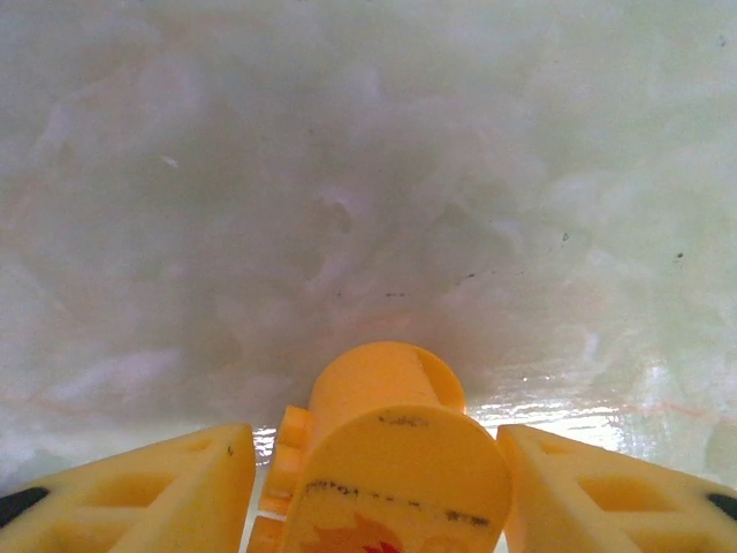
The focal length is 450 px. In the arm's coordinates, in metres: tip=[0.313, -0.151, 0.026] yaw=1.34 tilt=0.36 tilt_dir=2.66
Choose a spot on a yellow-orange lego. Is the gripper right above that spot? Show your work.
Yellow-orange lego: pixel (386, 392)
Where the gripper would land: (373, 417)
Gap right in the picture ≈ 0.001 m
Gap up in the picture ≈ 0.013 m
Picture right, in the arm's axes = (cos(yaw), sin(yaw)) = (cos(1.34), sin(1.34)) = (0.229, 0.973)
Picture up, in the arm's axes = (-sin(yaw), cos(yaw)) = (-0.973, 0.229)
Move = gap right × picture right + gap up × picture up = 0.001 × (0.229, 0.973) + 0.013 × (-0.973, 0.229) = (-0.012, 0.004) m
Goal = tip + move = (0.313, -0.151) + (-0.012, 0.004) = (0.301, -0.147) m
Distance to move = √((-0.012)² + 0.004²) = 0.013 m
Lined up (within 0.02 m)? 0.013 < 0.02, so yes
